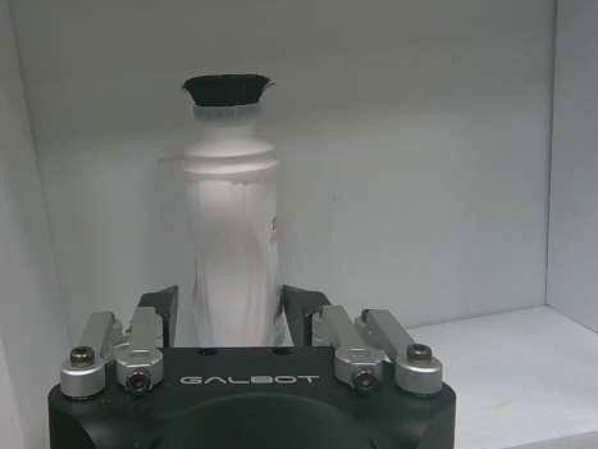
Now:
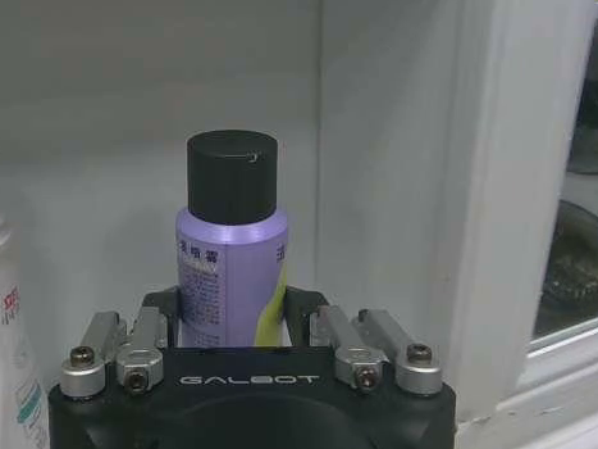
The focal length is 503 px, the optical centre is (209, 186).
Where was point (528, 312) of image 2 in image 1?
out of view
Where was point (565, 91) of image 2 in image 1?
out of view
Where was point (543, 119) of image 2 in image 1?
out of view
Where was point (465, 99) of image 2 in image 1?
out of view
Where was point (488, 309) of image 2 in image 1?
out of view
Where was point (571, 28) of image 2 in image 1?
out of view
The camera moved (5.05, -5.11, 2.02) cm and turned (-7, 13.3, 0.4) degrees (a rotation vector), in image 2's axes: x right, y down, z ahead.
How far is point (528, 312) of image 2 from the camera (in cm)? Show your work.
Same point in image 1: out of view, so can't triangulate
Depth ≈ 21.8 cm
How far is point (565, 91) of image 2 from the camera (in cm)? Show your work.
Same point in image 1: out of view, so can't triangulate
Depth ≈ 18.7 cm
